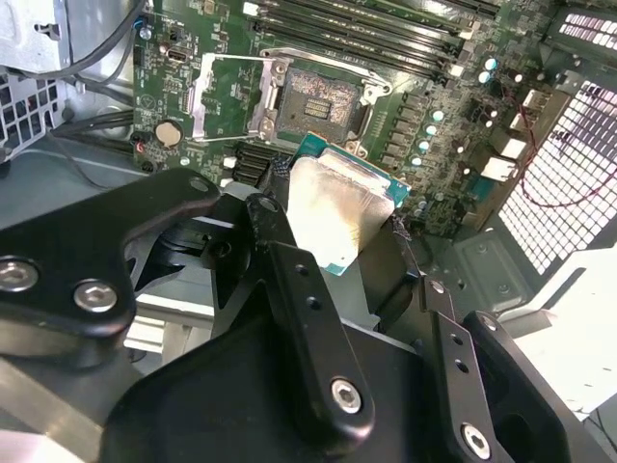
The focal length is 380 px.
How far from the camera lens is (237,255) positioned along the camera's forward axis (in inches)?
4.21

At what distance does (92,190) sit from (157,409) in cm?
29.0

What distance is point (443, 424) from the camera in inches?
2.67

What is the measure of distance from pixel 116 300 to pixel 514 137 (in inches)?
11.98

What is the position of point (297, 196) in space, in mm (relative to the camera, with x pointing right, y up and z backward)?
(-3, 12, -139)

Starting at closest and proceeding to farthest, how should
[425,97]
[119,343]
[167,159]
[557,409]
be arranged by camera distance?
1. [119,343]
2. [557,409]
3. [425,97]
4. [167,159]

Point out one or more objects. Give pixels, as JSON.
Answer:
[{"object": "cpu cover", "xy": [214, 91]}]

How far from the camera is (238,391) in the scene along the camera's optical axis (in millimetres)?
63

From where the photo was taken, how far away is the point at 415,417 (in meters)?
0.073

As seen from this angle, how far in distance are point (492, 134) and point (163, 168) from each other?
279mm

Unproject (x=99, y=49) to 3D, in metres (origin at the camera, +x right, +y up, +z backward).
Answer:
(-0.127, 0.111, -0.233)

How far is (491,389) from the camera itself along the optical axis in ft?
0.326

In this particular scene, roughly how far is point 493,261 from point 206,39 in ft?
0.876

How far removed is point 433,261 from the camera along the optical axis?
332mm

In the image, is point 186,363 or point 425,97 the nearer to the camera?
point 186,363

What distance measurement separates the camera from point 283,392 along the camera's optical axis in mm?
67

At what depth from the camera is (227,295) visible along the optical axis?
0.104m

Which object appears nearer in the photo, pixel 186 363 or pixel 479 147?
pixel 186 363
